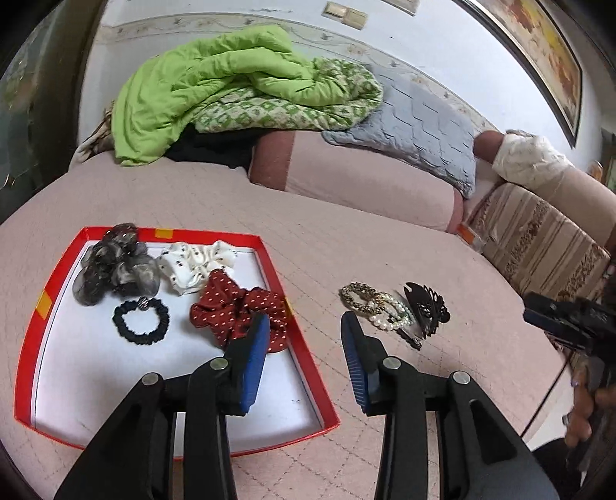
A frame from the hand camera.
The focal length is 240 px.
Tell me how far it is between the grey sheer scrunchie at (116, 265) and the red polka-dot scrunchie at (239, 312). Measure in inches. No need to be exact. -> Approx. 5 inches
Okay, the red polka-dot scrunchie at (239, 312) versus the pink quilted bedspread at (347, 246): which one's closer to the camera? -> The red polka-dot scrunchie
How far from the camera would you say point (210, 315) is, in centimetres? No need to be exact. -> Approx. 18 centimetres
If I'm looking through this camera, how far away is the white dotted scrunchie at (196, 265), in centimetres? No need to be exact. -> Approx. 23 centimetres
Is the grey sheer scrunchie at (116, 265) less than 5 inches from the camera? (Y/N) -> N
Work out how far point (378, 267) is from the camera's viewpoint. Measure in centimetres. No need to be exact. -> Approx. 42 centimetres
